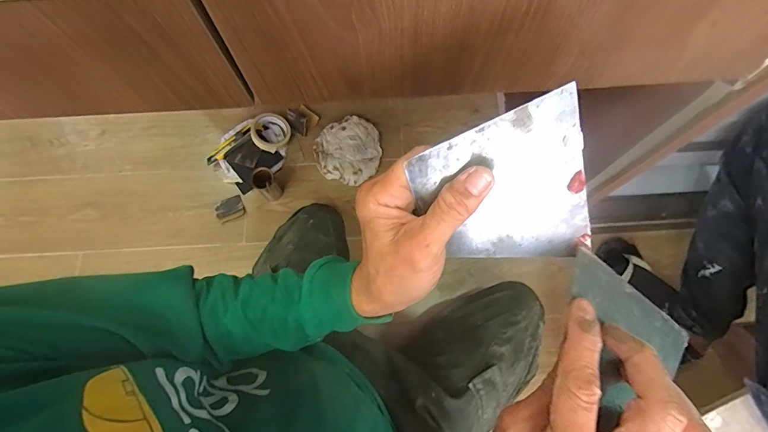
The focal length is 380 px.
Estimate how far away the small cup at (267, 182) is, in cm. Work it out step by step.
Edges: (256, 169), (275, 200)
Actual size ≈ 8.9 cm
Apparent size = √((275 − 256)² + (200 − 169)²) = 36 px
Depth = focal length × actual size / apparent size = 380 × 8.9 / 36 = 93.9 cm
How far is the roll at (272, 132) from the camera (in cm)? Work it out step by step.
Edges: (249, 132), (291, 132)
Actual size ≈ 10.9 cm
Apparent size = 291 − 249 = 42 px
Depth = focal length × actual size / apparent size = 380 × 10.9 / 42 = 98.6 cm
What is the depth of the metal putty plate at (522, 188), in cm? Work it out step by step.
Edges: (405, 169), (584, 169)
Actual size ≈ 11.1 cm
Apparent size = 584 − 405 = 179 px
Depth = focal length × actual size / apparent size = 380 × 11.1 / 179 = 23.6 cm
